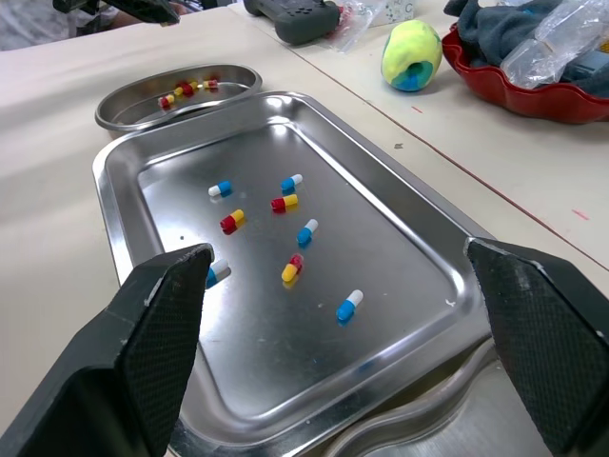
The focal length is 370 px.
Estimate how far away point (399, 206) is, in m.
0.28
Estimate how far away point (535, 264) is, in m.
0.07
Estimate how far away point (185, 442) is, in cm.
15.8
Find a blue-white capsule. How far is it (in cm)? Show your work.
Position in the image: (348, 304)
Endpoints: (338, 321), (362, 291)
Apparent size = √((362 - 338)² + (321 - 291)²) = 38 px
True size ≈ 2.4 cm
Depth = focal length · true size / apparent size = 370 · 2.4 / 38 = 23.4 cm
